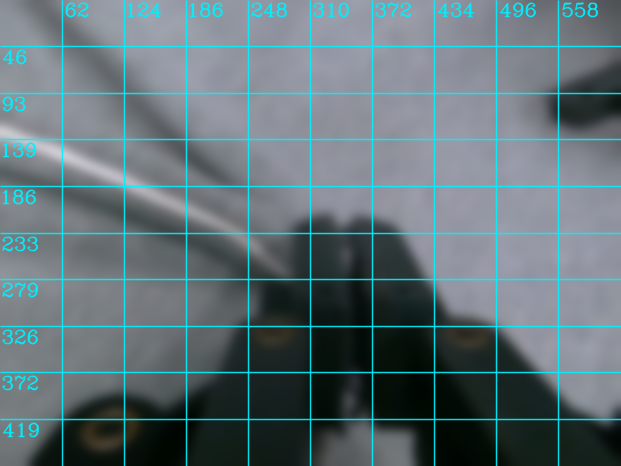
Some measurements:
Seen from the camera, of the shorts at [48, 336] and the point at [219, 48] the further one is the point at [219, 48].
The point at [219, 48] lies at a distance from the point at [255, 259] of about 8.4 centimeters.
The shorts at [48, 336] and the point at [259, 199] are 6.5 centimeters apart.
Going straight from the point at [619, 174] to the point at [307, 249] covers 14.4 centimeters.
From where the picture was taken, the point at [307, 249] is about 9.8 centimeters away.
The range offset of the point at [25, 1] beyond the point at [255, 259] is 5.0 centimeters.
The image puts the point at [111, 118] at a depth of 15.5 centimeters.
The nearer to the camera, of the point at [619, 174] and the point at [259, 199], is the point at [259, 199].
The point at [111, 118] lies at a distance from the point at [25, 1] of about 6.1 centimeters.
